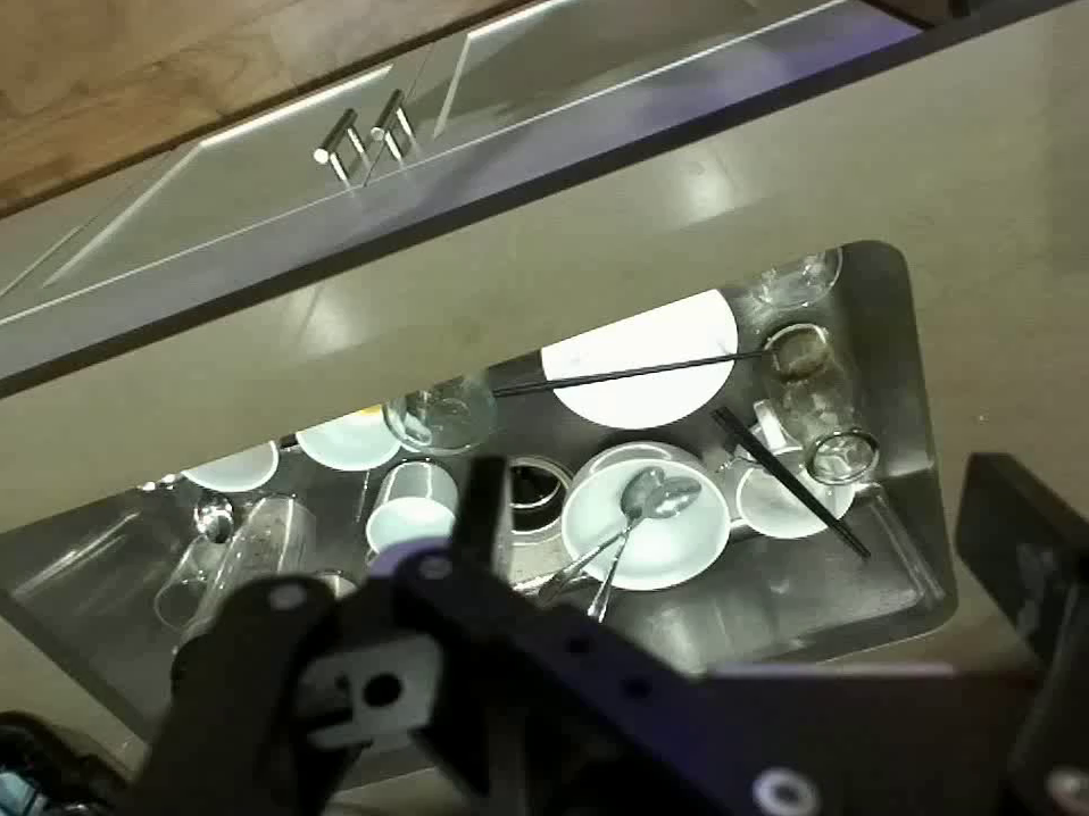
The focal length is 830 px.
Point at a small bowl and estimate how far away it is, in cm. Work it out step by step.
Location: (678, 544)
Opposite edges: (560, 524), (729, 524)
Span in pixels = 729 - 560 = 169 px
True span ≈ 16.7 cm
Distance from the camera = focal length * true span / span in pixels = 830 * 16.7 / 169 = 82.0 cm
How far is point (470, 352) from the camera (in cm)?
54.2
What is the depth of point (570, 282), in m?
0.518
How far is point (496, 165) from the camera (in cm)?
56.8
